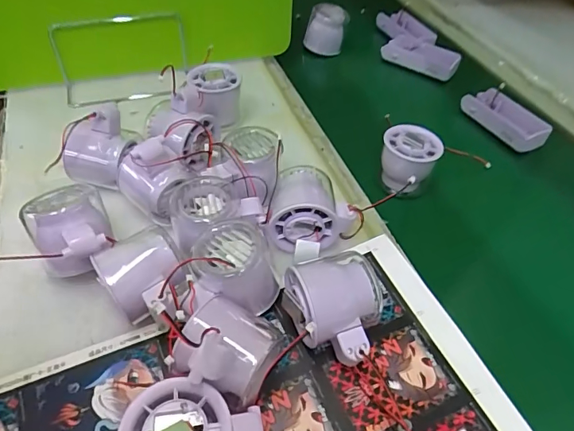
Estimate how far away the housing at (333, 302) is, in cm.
32.7
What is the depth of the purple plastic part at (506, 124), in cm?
56.9
